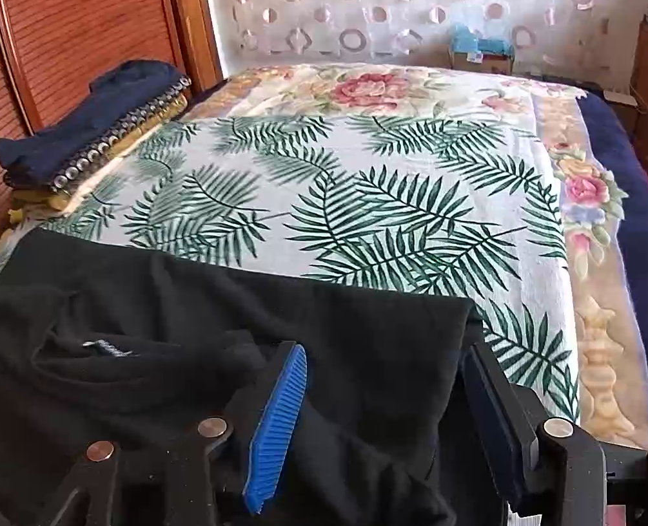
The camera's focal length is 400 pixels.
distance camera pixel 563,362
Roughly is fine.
The estimated depth of pixel 563,362 from the camera is 21 cm.
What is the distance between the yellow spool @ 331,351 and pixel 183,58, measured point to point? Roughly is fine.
I'd need a view that shows the yellow spool, and this one doesn't.
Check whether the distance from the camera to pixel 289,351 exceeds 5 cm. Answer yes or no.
Yes
